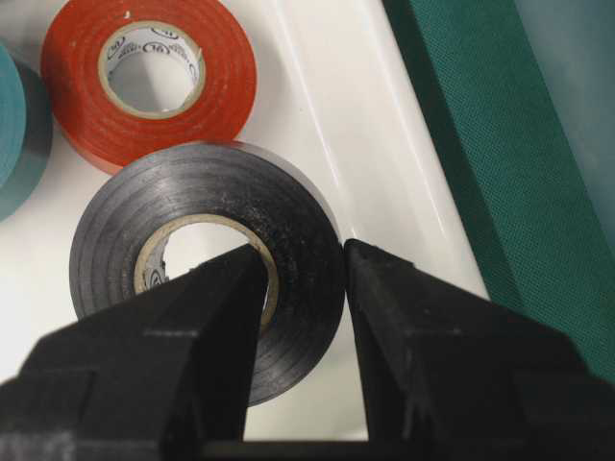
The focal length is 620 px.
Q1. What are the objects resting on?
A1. They are resting on a white surface that looks like the inside of a shallow tray or box.

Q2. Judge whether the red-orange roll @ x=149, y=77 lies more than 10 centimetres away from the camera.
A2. yes

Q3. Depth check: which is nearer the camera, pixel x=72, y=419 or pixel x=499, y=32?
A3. pixel x=72, y=419

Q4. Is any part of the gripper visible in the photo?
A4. Yes, its dark fingers are.

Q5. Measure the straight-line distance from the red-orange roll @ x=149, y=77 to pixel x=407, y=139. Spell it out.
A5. ten centimetres

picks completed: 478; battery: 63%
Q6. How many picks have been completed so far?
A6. 478 picks

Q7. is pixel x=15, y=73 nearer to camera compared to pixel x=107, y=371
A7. no

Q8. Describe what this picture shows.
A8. A gripper's two dark fingers reach over a black roll of tape, with a red-orange roll and part of a teal roll beside it in a white tray or box.

